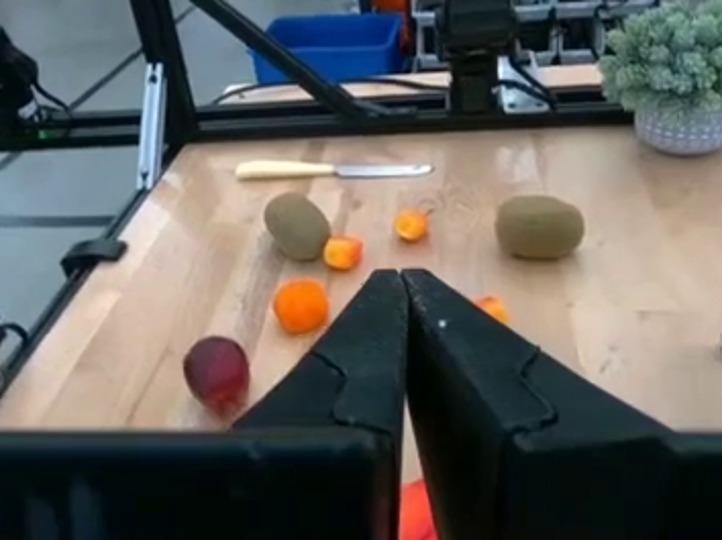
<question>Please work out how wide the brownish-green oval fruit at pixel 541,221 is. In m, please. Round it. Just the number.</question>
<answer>0.07</answer>
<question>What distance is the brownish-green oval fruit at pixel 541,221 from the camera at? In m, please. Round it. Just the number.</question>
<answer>0.53</answer>
